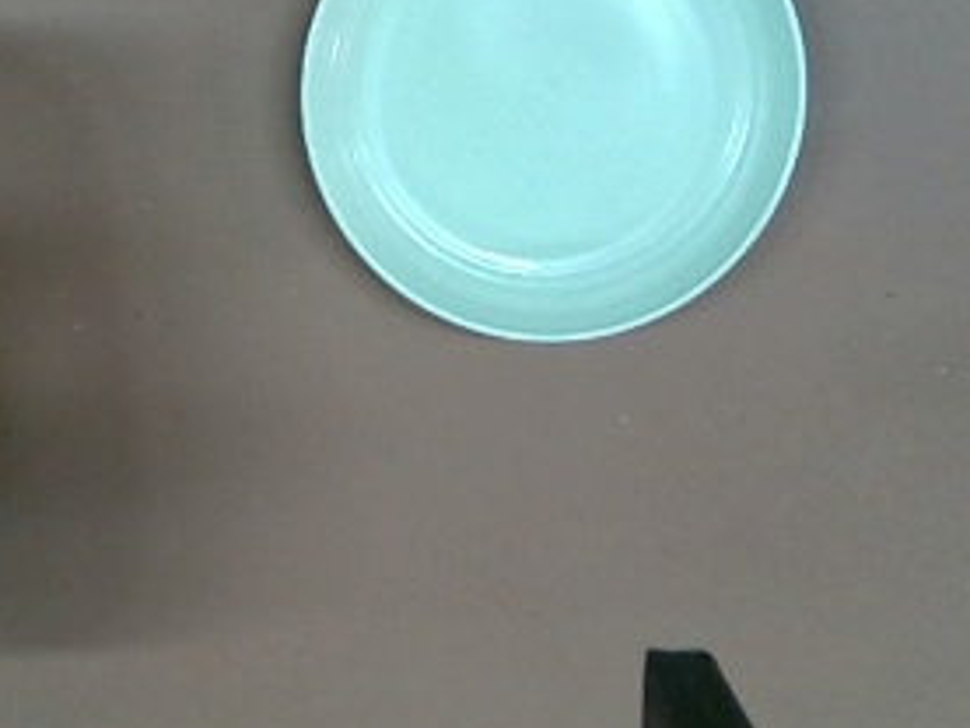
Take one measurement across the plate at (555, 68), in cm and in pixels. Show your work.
Physical size ~ 19.9 cm
Edge pixels: (302, 92), (803, 92)
Apparent size = 803 - 302 = 501 px
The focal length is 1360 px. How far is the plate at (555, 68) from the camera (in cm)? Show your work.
Distance = focal length * physical size / apparent size = 1360 * 19.9 / 501 = 54.0 cm
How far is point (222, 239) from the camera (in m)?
0.573
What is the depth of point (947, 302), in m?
0.566
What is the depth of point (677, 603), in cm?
58.8
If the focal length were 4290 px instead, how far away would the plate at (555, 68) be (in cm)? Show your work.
Distance = focal length * physical size / apparent size = 4290 * 19.9 / 501 = 170.4 cm
